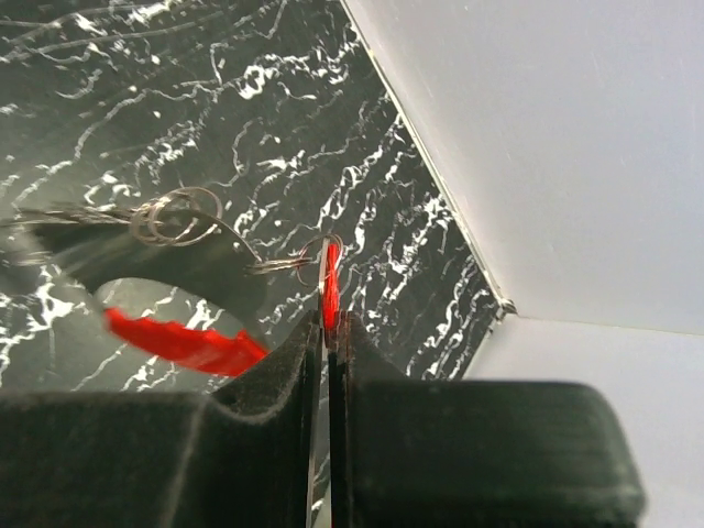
depth from camera for the spot at pixel (171, 199)
Use a full sentence.

In this image, the depth of the spot at pixel (171, 199) is roughly 15 in.

What depth would a depth sensor at the camera report for the spot at pixel (246, 41)? Use a full sentence.

From the look of it, the spot at pixel (246, 41) is 18 in from the camera.

Which one is deeper in the image, the spot at pixel (464, 295) or the spot at pixel (565, 446)? Use a full sentence.

Out of the spot at pixel (565, 446) and the spot at pixel (464, 295), the one further from the camera is the spot at pixel (464, 295).

how far away is the spot at pixel (404, 308) from the spot at pixel (464, 295)
Use a full sentence.

Measured point to point, the spot at pixel (464, 295) and the spot at pixel (404, 308) are 6 in apart.

Camera distance of the spot at pixel (404, 308)? Use a full sentence.

From where the picture was taken, the spot at pixel (404, 308) is about 24 in away.

What distance separates the spot at pixel (416, 44) from the camera? Use a full sentence.

The picture puts the spot at pixel (416, 44) at a depth of 22 in.

How far is the spot at pixel (246, 41) away from the spot at pixel (619, 424)? Use a full sentence.

A straight line from the spot at pixel (246, 41) to the spot at pixel (619, 424) would be 20 in long.

